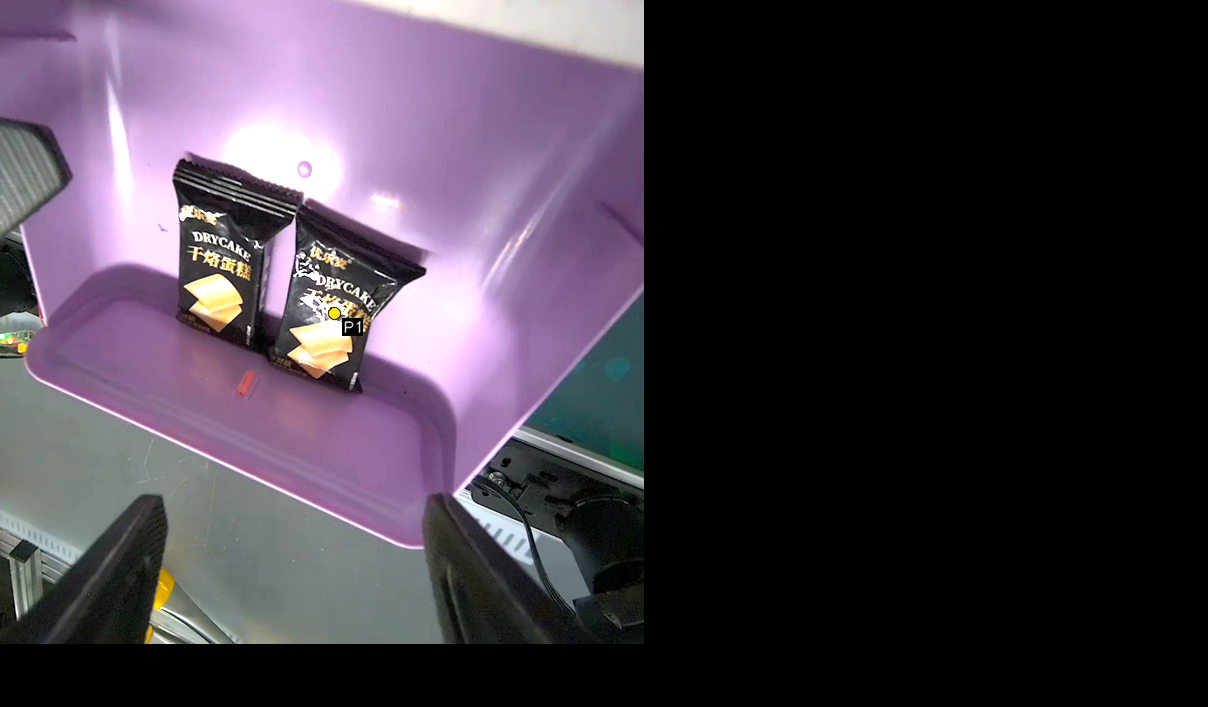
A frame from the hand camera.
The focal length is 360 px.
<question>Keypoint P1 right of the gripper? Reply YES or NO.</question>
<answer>YES.</answer>
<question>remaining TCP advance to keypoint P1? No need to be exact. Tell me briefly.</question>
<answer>I'd say 0.11 m.</answer>
